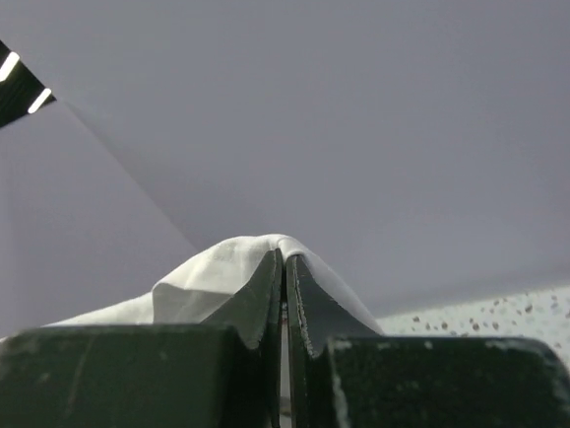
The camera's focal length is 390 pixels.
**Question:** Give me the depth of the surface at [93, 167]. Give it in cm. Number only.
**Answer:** 101.7

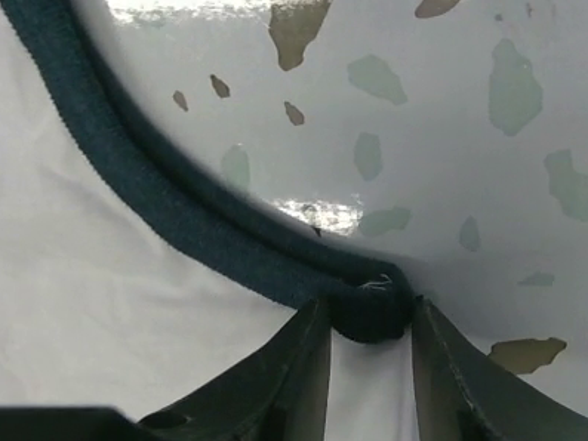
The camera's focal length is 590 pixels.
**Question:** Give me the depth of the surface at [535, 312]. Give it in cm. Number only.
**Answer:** 13.7

